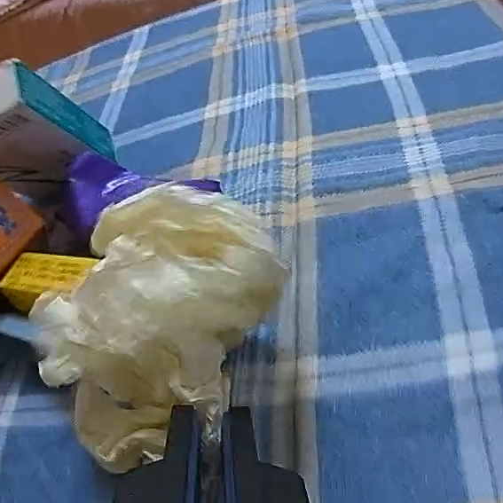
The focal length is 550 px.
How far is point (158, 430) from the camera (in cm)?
13.0
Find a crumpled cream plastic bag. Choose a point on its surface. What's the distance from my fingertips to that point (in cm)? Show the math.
Where the fingertips would meet: at (219, 431), depth: about 12.9 cm
Crumpled cream plastic bag: at (166, 286), depth: about 12.6 cm
Ahead = object depth - fingertip depth = 12.6 - 12.9 = -0.3 cm
Right of the fingertips: about -1.2 cm
Down from the fingertips: about -3.5 cm
Distance = sqrt(ahead^2 + right^2 + down^2) = sqrt((-0.3)^2 + (-1.2)^2 + (-3.5)^2) = 3.7 cm
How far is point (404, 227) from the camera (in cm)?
16.5
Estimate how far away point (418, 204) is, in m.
0.169
